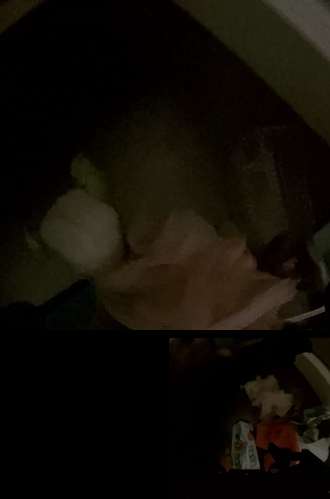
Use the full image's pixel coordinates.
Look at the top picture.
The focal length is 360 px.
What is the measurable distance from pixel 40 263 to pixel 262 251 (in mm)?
201

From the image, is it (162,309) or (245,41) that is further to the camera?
(245,41)

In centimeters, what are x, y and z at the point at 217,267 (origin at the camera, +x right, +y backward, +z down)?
(3.5, -23.3, 7.0)

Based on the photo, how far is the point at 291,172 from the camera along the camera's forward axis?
32.3 centimetres

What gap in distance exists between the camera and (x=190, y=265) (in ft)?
0.757

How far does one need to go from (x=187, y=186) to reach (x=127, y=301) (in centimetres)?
12.0

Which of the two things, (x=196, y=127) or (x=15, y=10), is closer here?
(x=15, y=10)

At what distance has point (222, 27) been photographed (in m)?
0.318

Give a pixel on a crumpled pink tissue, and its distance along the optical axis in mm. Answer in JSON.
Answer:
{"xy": [195, 280], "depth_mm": 227}

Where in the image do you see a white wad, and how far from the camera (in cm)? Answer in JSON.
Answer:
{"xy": [81, 232], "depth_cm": 28.7}

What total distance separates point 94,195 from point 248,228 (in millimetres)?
141

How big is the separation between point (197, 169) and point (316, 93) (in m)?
0.127

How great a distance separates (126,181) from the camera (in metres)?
0.314

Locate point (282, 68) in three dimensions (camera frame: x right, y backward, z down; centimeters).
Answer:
(10.3, -29.8, -8.9)

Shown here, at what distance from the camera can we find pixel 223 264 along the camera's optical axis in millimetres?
236

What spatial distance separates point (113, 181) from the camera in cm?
31.3

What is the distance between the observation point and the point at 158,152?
0.321 meters

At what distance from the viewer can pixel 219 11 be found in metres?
0.304
